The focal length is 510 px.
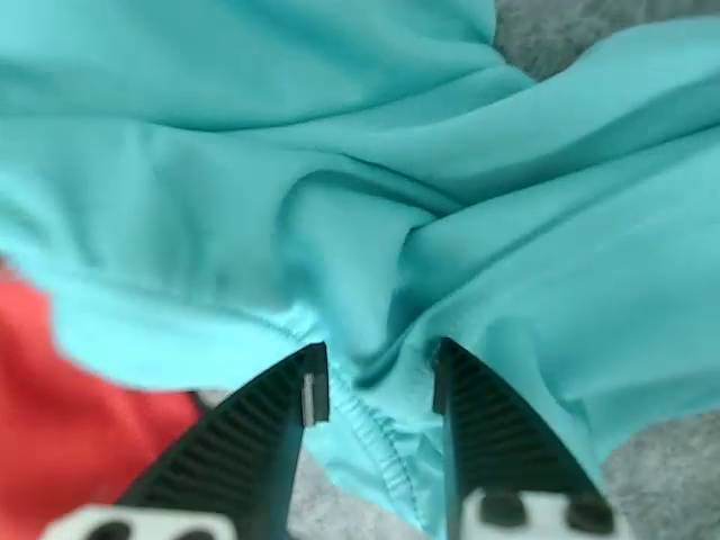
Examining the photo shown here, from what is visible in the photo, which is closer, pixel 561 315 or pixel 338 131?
pixel 338 131

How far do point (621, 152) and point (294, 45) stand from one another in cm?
8.4

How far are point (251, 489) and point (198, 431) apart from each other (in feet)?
0.056

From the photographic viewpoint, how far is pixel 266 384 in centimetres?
11.2

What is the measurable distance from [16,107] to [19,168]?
0.014 metres

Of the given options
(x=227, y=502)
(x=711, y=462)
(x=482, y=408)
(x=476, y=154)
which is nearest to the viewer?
(x=227, y=502)

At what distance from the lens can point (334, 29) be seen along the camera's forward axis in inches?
4.41

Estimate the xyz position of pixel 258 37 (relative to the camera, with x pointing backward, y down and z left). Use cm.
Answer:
(-11.3, -5.2, 2.2)

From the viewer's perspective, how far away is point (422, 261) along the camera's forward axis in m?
0.132

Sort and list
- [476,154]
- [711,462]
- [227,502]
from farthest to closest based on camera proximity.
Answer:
[711,462] → [476,154] → [227,502]

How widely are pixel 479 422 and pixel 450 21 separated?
86mm

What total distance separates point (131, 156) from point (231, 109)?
2.6cm

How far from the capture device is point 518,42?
120 mm

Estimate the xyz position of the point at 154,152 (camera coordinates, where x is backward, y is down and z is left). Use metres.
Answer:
(-0.118, -0.028, 0.047)

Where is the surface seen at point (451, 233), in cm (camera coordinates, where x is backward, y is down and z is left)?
(-12.9, -1.0, -2.4)

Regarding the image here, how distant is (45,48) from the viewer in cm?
11.0

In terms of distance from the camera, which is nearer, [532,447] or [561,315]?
[532,447]

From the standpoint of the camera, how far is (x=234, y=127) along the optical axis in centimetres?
12.0

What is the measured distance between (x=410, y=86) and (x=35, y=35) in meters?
0.082

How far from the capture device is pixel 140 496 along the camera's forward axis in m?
0.078

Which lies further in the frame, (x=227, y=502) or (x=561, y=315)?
(x=561, y=315)

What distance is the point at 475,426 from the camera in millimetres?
98

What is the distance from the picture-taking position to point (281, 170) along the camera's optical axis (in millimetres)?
121
